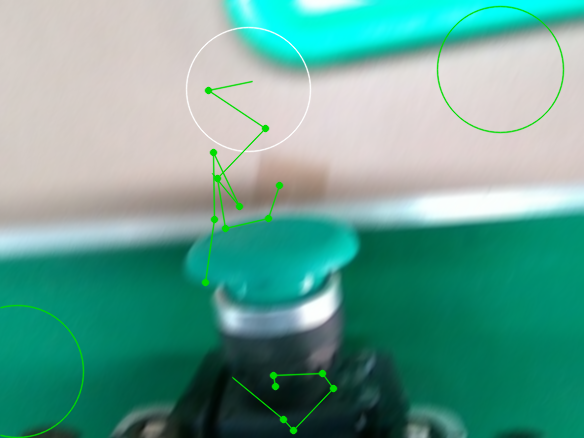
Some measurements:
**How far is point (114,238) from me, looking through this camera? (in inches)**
7 inches

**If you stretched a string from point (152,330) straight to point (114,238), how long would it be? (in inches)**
1 inch

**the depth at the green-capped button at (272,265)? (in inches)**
5 inches

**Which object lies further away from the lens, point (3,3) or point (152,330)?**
point (3,3)

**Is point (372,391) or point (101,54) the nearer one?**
point (372,391)

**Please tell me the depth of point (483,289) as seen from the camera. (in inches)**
7 inches

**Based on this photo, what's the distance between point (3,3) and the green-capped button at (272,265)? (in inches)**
7 inches

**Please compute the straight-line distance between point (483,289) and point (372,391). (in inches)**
2 inches

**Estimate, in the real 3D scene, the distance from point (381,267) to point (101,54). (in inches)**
6 inches

